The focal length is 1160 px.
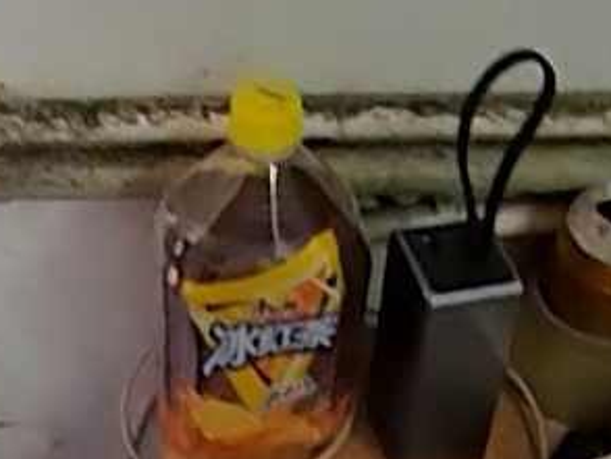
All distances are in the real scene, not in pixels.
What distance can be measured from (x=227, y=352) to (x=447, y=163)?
15.5cm

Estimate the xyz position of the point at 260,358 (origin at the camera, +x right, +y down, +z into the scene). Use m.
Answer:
(-0.021, 0.060, 0.535)

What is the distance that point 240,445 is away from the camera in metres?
0.581

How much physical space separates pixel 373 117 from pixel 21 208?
0.627 ft

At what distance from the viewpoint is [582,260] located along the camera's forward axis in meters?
0.583

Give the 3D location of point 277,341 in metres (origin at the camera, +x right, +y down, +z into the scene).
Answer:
(-0.013, 0.051, 0.528)

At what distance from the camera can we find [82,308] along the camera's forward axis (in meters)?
0.711

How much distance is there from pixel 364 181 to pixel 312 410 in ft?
0.394

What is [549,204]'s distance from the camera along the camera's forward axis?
0.621 m

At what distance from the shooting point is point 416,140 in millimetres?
593

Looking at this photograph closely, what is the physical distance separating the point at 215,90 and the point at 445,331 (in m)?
0.164

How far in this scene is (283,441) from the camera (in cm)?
57.9

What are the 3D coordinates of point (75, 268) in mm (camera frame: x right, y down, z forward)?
(-137, 24, 689)

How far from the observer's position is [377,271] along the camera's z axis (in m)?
0.653

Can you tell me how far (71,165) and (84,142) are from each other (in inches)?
0.51

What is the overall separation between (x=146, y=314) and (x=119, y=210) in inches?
3.66

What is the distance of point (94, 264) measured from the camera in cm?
70.8

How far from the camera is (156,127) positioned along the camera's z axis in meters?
0.563
